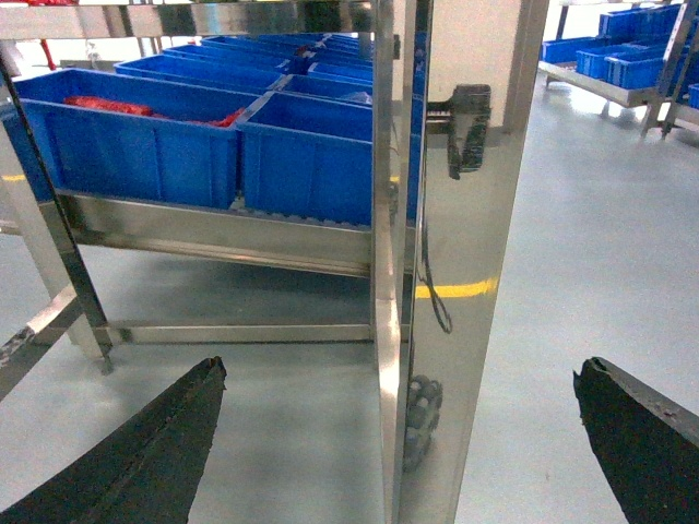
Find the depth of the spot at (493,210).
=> roughly 18 cm
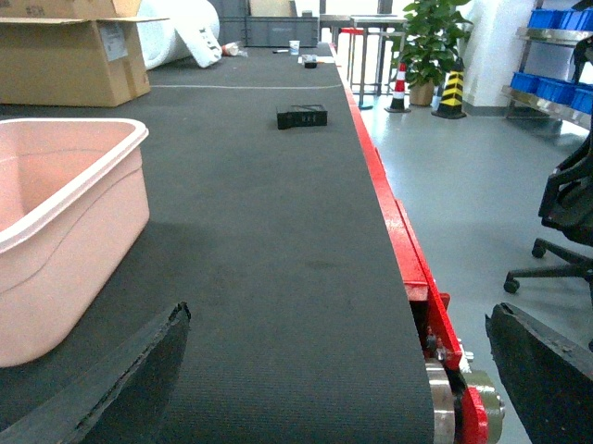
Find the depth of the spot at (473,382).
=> roughly 34 cm
